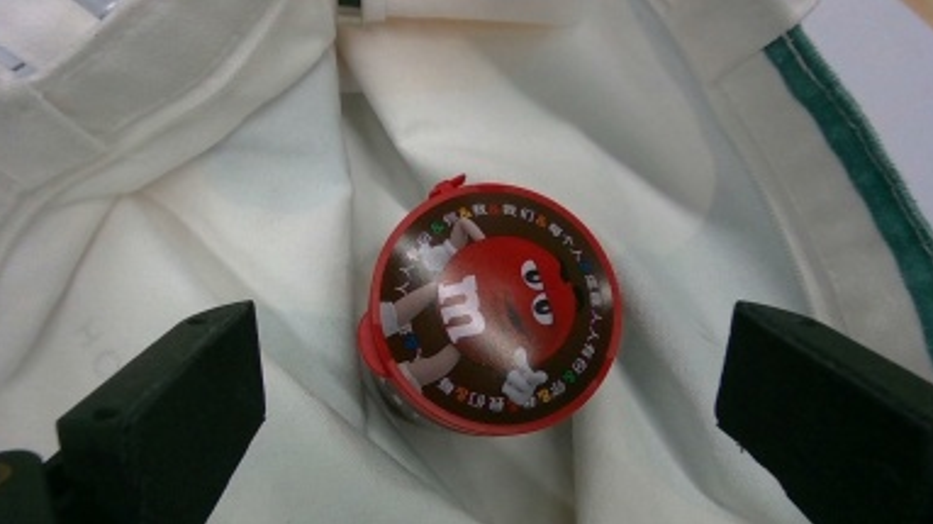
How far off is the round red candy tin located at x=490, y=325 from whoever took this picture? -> 12.7 centimetres
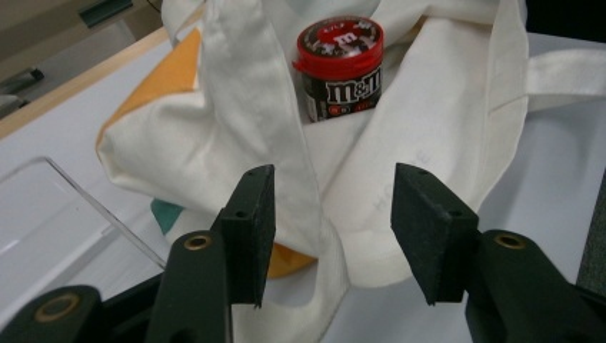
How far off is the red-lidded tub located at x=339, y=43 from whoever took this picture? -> 21.7 centimetres
